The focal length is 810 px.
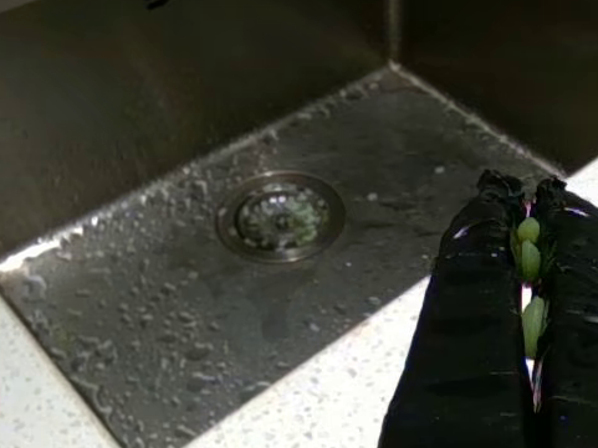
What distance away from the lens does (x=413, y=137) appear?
805mm

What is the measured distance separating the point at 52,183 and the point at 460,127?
379mm

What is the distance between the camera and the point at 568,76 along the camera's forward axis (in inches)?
27.42

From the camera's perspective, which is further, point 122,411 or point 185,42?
point 185,42

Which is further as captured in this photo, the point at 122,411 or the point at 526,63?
the point at 526,63

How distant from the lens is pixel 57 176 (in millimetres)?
717

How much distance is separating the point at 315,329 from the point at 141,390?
13.8 centimetres

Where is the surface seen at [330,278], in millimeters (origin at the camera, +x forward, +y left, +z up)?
(687, -29, -47)

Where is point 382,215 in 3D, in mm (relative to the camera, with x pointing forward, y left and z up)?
(736, -78, 7)

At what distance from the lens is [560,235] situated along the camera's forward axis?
4.60 inches

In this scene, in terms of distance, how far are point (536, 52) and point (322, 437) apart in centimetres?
49.5

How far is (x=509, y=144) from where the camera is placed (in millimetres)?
778

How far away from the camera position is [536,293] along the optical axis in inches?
4.37

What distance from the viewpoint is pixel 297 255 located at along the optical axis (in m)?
0.710

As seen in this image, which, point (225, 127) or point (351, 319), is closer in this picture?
point (351, 319)

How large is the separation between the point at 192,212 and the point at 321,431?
43.4cm

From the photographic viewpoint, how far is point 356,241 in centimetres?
71.5

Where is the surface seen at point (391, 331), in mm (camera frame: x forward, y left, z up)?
(377, -44, -51)

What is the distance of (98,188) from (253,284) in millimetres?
168

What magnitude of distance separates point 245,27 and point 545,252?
2.197 feet

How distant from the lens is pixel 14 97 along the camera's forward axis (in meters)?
0.664
